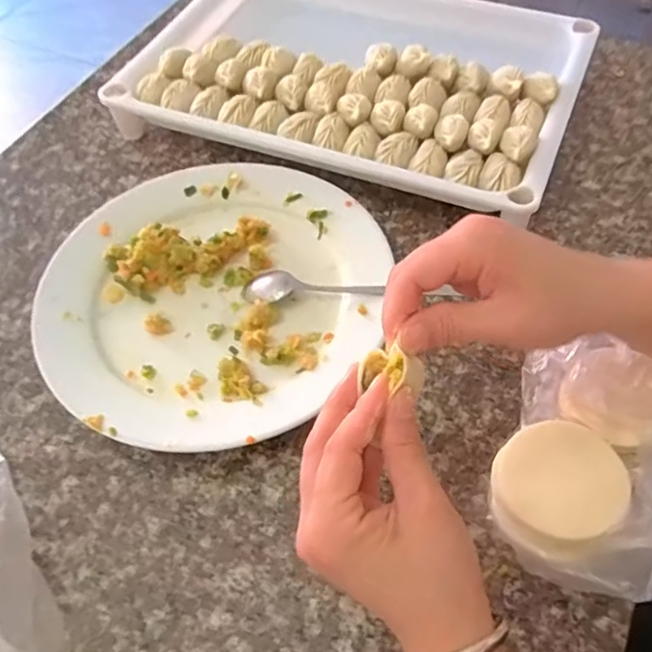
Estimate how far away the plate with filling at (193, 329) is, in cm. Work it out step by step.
Opposite edges: (32, 302), (382, 302)
Physical size ≈ 25.0 cm
Apparent size = 382 − 32 = 350 px
Focal length ≈ 580 px
Distance from the camera = focal length × physical size / apparent size = 580 × 25.0 / 350 = 41.4 cm
